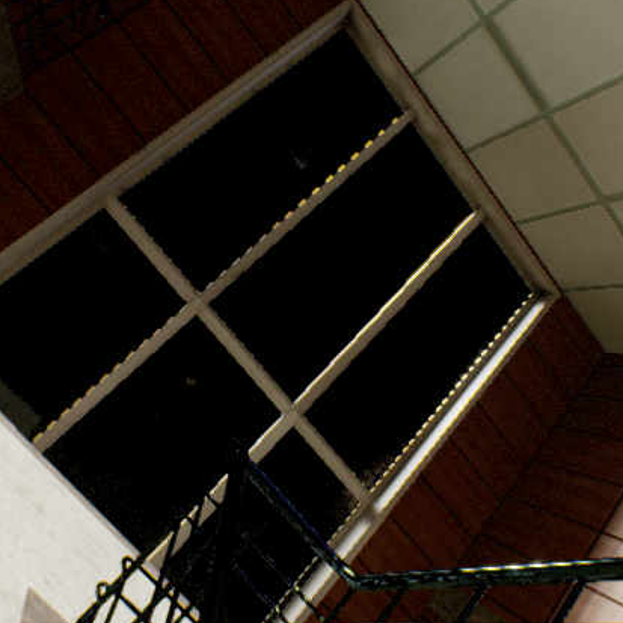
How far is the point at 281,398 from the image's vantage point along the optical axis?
4590 mm

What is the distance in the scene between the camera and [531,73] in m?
4.42

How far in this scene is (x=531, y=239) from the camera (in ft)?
18.9

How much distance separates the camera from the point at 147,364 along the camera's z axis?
13.3 ft

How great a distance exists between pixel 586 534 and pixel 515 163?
139 inches

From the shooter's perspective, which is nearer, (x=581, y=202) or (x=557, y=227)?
(x=581, y=202)

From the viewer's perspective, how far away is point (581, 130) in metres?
4.52

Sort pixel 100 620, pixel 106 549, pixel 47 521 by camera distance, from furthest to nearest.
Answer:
pixel 106 549 > pixel 47 521 > pixel 100 620

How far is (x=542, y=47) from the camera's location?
4.21 meters

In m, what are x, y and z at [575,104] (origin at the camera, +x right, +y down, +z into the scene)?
(2.21, -1.78, 4.39)

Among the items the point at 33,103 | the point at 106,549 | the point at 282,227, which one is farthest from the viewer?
the point at 282,227

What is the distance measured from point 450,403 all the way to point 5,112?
5.03m

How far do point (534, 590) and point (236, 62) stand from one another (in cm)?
539

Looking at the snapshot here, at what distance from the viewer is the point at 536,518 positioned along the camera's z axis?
5101 mm

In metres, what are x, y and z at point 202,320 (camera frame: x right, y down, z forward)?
(-1.01, 0.07, 4.28)

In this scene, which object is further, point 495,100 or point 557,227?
point 557,227

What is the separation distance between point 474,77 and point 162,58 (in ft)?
9.68

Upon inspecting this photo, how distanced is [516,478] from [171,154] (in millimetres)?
4916

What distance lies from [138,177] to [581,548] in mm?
5048

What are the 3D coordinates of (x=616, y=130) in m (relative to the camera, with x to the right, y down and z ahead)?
(2.50, -1.53, 4.34)

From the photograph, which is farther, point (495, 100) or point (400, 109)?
point (400, 109)

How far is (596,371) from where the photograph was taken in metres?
6.16

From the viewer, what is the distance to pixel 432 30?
185 inches
